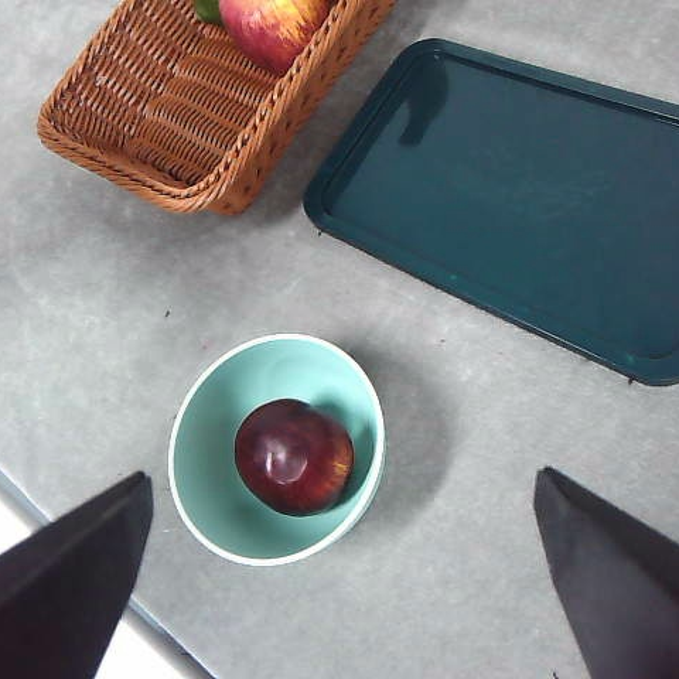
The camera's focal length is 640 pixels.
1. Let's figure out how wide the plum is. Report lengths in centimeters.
6.4
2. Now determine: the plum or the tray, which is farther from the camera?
tray
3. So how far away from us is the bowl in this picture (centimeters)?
35.2
